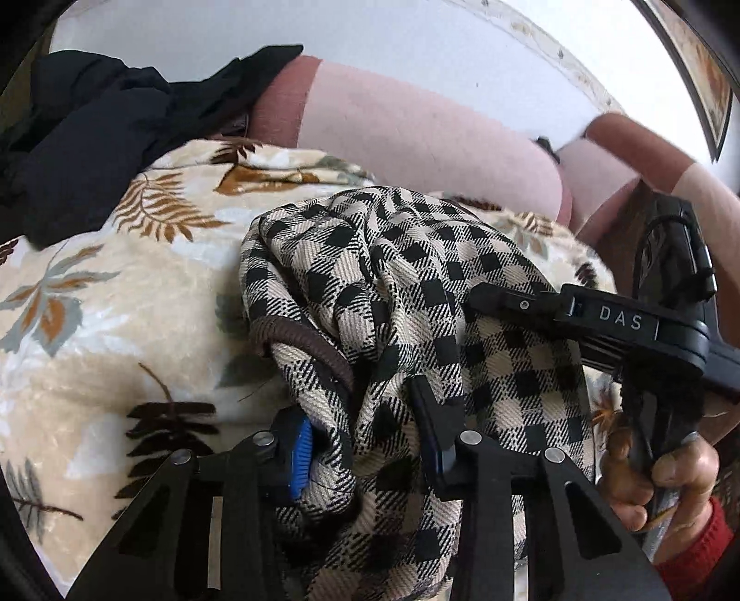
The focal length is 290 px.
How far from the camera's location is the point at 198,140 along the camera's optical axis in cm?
30.6

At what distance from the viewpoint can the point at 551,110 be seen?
1.982ft

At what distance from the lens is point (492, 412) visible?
130mm

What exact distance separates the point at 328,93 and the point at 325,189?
0.193 m

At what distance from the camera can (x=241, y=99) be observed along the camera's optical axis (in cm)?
35.0

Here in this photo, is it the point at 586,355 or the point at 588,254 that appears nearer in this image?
the point at 586,355

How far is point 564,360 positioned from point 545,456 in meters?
0.099

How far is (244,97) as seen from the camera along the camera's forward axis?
353 mm

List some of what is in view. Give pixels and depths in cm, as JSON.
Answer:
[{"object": "checkered garment", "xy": [398, 295], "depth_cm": 13.4}]

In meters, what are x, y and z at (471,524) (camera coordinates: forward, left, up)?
(0.047, -0.023, -0.048)

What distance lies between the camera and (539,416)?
129 millimetres

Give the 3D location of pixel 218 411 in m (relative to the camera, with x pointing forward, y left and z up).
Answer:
(0.155, 0.094, -0.064)

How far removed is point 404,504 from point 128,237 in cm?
31.6

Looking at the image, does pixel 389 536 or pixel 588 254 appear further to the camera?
pixel 588 254

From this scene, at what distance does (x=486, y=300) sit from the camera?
153 millimetres

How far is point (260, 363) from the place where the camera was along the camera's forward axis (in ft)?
0.625

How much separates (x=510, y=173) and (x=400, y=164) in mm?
260

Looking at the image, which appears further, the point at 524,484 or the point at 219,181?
the point at 219,181
